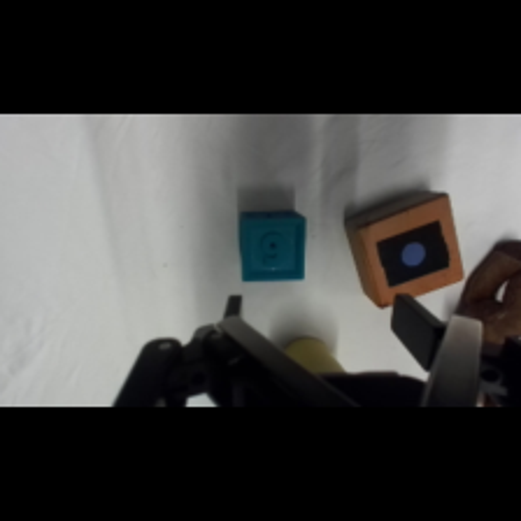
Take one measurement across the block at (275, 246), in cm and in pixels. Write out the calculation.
Actual size ≈ 5.5 cm
Edge pixels: (240, 246), (303, 246)
Size in the image = 303 − 240 = 63 px
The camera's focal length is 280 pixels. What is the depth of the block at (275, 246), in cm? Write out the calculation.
Depth = focal length × actual size / size in the image = 280 × 5.5 / 63 = 24.4 cm
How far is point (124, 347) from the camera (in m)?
0.316
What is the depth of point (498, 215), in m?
0.294
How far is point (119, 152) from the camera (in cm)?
26.3
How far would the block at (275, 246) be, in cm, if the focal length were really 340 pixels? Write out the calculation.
Depth = focal length × actual size / size in the image = 340 × 5.5 / 63 = 29.7 cm
